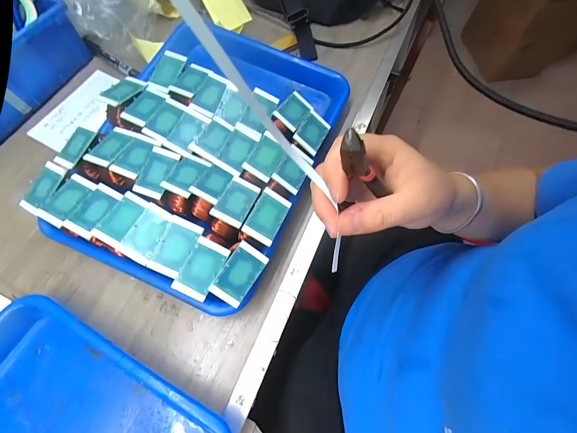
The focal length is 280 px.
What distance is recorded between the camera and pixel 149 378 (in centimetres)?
23.3

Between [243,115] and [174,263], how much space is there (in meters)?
0.172

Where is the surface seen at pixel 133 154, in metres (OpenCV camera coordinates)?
(-0.160, -0.064, 0.288)

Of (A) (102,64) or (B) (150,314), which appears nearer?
(B) (150,314)

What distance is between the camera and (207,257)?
0.245 metres

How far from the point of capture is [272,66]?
0.387m

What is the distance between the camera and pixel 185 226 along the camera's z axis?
253mm

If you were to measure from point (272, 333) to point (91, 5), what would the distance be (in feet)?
1.620

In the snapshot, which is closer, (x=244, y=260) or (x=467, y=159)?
(x=244, y=260)

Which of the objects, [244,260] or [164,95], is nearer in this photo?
[244,260]

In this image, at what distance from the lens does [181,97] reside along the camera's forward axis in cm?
31.0

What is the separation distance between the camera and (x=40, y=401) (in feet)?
0.816

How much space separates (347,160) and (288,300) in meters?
0.172

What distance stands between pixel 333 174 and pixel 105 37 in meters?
0.426

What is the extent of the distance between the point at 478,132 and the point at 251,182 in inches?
61.81

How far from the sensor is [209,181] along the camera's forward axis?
0.278 metres

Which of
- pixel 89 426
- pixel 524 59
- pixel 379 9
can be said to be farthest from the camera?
pixel 524 59

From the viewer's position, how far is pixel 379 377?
0.281 m

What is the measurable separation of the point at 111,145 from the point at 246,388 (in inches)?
10.79

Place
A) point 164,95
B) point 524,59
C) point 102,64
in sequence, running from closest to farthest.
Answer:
point 164,95, point 102,64, point 524,59

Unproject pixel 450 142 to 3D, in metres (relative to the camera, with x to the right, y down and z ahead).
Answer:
(0.845, -0.388, 1.459)

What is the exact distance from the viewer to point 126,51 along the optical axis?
42.0cm

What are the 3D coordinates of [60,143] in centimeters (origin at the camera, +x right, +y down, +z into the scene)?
(-29.2, -9.4, 35.7)
